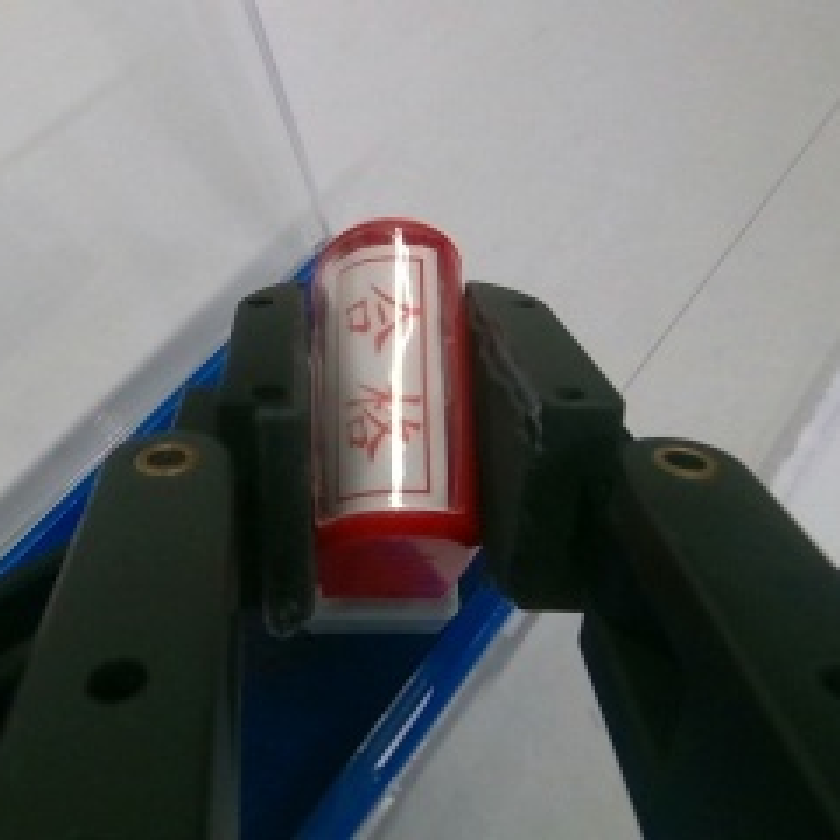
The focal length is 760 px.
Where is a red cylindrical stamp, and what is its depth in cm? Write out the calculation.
Position in the image: (390, 404)
Edges: (389, 218), (399, 596)
Span in pixels = sqrt((399 - 389)^2 + (596 - 218)^2) = 378 px
Physical span: about 5.4 cm
Distance from the camera = focal length * physical span / span in pixels = 760 * 5.4 / 378 = 10.9 cm
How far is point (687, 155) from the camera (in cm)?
22.1
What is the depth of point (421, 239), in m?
0.108
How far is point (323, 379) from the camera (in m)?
0.105
